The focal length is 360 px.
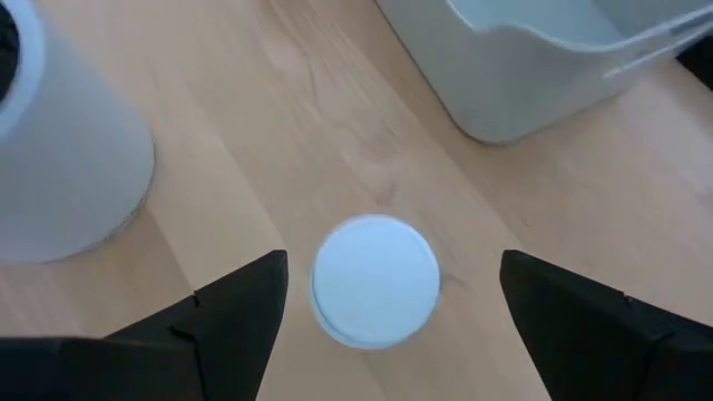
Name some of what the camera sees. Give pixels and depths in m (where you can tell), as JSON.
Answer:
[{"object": "bottle", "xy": [374, 292]}, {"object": "desk", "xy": [279, 133], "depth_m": 0.193}, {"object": "basket", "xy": [557, 56], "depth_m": 0.126}, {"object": "white plant pot", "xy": [67, 167], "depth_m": 0.130}]

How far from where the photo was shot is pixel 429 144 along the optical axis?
0.20 m

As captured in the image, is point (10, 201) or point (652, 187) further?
point (652, 187)

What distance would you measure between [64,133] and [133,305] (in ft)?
0.26

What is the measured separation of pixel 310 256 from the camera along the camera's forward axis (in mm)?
172

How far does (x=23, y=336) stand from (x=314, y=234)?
0.14 metres

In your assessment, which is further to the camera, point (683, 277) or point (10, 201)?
point (683, 277)

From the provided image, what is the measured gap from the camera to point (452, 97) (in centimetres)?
17.8

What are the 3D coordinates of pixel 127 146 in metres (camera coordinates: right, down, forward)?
(-0.103, -0.024, 0.159)

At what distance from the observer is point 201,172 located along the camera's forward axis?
0.18 meters

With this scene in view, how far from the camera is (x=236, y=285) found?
7.8 cm

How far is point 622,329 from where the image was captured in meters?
0.06

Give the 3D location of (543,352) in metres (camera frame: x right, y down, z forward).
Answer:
(0.044, 0.036, 0.085)

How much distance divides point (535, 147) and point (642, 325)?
153 mm

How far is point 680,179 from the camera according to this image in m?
0.19

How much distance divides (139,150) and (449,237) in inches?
6.07

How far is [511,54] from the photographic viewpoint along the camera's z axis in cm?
13.3

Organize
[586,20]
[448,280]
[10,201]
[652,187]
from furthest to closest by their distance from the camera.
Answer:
1. [586,20]
2. [652,187]
3. [448,280]
4. [10,201]
